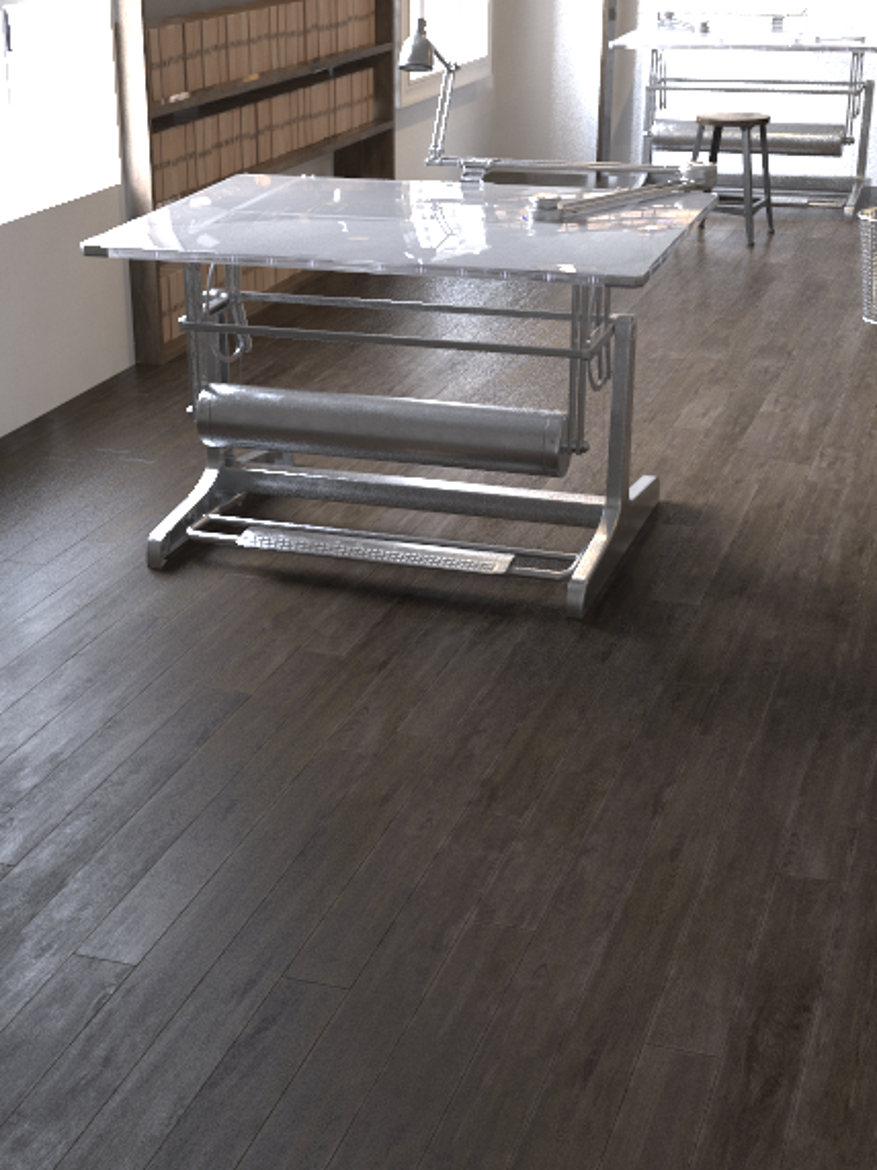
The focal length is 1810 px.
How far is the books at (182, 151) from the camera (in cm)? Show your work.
Opposite edges: (186, 124), (186, 193)
Real size ≈ 24.5 cm
Apparent size = 193 − 124 = 69 px
Depth = focal length × real size ÷ apparent size = 1810 × 24.5 ÷ 69 = 642.7 cm
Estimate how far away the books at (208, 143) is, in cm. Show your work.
Opposite edges: (212, 115), (212, 182)
Real size ≈ 24.6 cm
Apparent size = 182 − 115 = 67 px
Depth = focal length × real size ÷ apparent size = 1810 × 24.6 ÷ 67 = 664.6 cm
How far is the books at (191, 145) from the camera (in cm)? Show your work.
Opposite edges: (196, 119), (196, 188)
Real size ≈ 24.9 cm
Apparent size = 188 − 119 = 69 px
Depth = focal length × real size ÷ apparent size = 1810 × 24.9 ÷ 69 = 653.2 cm
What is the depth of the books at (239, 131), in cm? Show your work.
Opposite edges: (242, 105), (242, 171)
Real size ≈ 25.0 cm
Apparent size = 171 − 105 = 66 px
Depth = focal length × real size ÷ apparent size = 1810 × 25.0 ÷ 66 = 685.6 cm
